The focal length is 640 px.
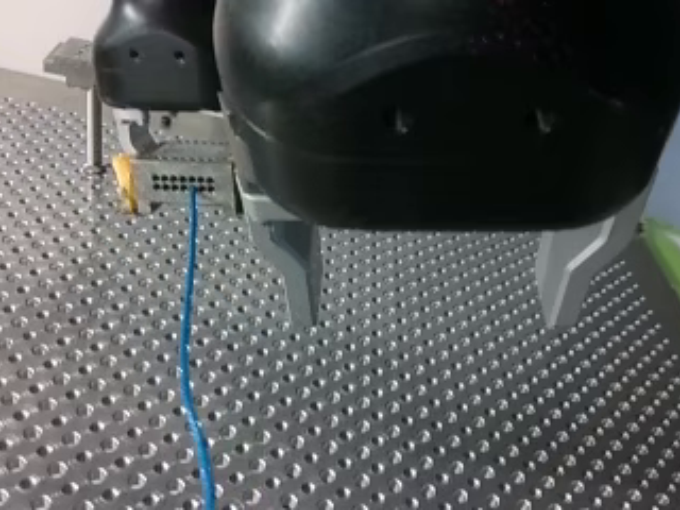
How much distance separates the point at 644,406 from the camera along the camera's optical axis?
1.549 feet

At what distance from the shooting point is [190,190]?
311 mm

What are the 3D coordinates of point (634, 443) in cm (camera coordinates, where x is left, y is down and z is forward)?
(-20.5, 13.1, 43.8)

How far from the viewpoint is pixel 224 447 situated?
1.208 ft

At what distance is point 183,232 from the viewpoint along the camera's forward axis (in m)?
0.526

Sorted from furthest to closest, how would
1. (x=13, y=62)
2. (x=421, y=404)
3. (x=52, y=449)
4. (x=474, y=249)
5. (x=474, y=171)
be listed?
(x=13, y=62) > (x=474, y=249) > (x=421, y=404) > (x=52, y=449) > (x=474, y=171)

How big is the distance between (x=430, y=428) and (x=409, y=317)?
10.8 cm

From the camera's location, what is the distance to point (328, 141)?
82 mm

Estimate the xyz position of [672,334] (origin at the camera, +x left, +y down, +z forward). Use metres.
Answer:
(-0.295, 0.071, 0.558)

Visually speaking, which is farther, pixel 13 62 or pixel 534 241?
pixel 13 62

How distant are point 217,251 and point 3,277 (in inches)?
5.74

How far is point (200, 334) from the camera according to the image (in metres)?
0.435

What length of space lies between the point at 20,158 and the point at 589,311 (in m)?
0.503

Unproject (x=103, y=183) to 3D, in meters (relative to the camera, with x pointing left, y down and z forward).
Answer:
(0.197, -0.059, 0.557)

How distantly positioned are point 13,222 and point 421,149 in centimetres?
47.8

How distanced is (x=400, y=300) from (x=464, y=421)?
0.123m

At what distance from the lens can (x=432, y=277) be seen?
21.66 inches

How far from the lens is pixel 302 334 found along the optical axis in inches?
17.99

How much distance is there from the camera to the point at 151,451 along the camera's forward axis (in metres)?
0.359

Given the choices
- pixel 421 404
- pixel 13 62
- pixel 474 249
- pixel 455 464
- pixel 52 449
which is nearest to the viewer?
pixel 52 449

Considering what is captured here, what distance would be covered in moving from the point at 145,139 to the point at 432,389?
0.814ft

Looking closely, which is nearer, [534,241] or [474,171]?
[474,171]

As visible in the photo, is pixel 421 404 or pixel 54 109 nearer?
pixel 421 404
